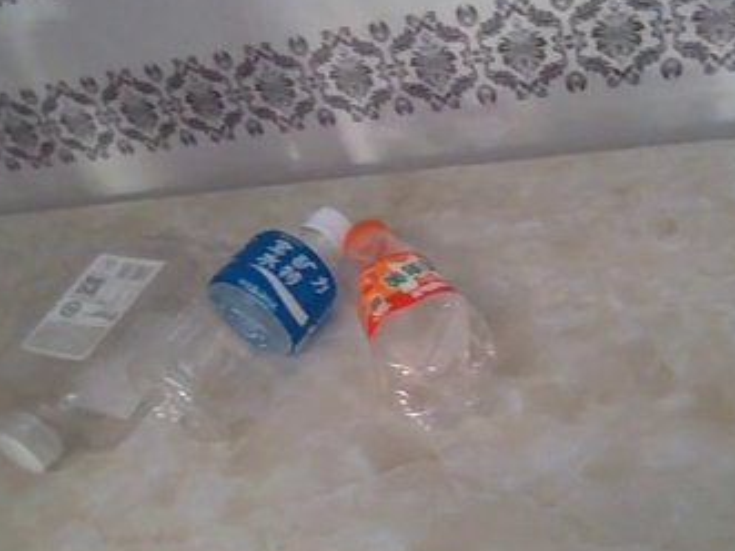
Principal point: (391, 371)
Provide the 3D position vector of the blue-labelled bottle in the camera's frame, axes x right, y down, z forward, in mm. (-65, -45, 486)
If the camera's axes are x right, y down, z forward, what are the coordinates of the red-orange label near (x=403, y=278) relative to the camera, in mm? (6, -48, 453)
